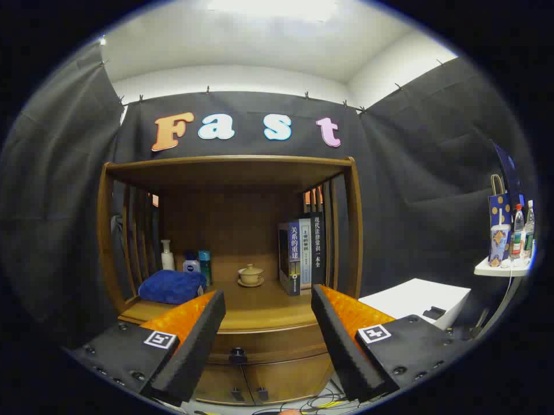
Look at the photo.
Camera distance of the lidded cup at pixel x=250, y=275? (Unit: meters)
0.577 m
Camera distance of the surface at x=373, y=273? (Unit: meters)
1.146 m
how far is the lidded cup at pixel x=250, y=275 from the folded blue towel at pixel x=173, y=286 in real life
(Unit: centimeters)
25.4 cm
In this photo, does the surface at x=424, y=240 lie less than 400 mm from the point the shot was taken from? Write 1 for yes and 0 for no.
0
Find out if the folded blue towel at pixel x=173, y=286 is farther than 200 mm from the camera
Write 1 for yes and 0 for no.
1
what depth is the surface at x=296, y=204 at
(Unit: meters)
0.751 m
